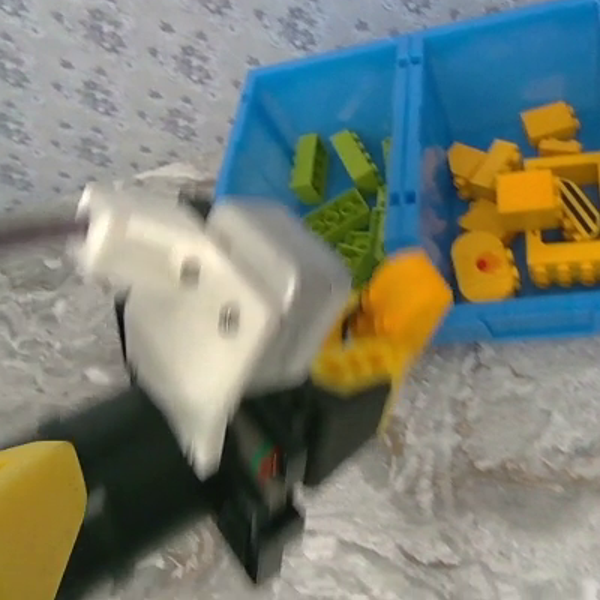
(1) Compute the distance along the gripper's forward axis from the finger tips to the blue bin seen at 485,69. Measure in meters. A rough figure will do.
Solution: Around 0.43m forward.
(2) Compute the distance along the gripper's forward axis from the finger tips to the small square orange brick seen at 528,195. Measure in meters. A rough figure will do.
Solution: Around 0.31m forward.
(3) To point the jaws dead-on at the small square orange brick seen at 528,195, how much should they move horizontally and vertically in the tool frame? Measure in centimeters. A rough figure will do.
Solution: It's 12cm to the right and 7cm down in the gripper's frame.
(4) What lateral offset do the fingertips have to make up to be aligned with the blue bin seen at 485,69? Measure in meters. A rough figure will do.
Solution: My estimate is 0.10m to the right.
